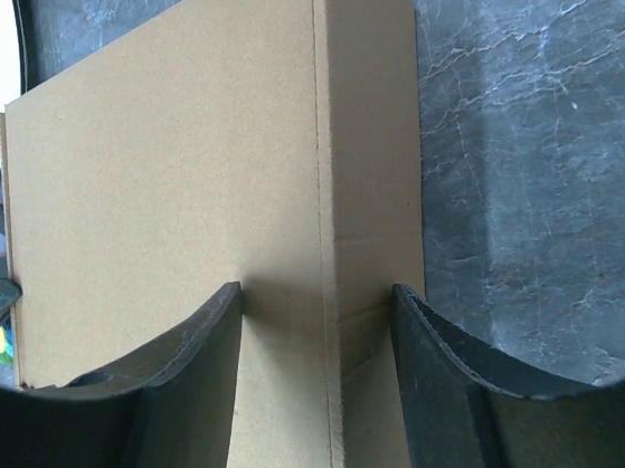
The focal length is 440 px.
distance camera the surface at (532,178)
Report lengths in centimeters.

Around 14.4 centimeters.

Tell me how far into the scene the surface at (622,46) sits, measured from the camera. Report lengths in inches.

The depth is 5.0 inches.

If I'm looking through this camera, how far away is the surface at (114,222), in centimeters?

I'd say 20.0 centimeters.

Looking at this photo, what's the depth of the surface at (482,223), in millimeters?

Close to 154 millimeters.

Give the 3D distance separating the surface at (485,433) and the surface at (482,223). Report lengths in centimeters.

It's about 10.2 centimeters.

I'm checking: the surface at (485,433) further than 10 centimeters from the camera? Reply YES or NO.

NO

